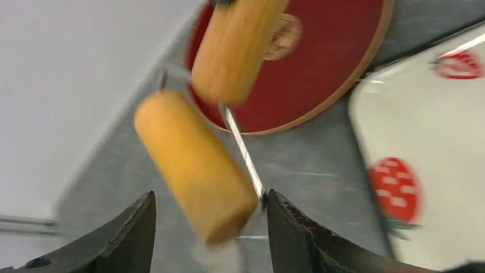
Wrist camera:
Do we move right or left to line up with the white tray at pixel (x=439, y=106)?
right

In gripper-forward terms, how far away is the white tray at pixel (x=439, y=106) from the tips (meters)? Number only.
0.158

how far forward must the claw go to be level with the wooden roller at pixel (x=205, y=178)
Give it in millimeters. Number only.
15

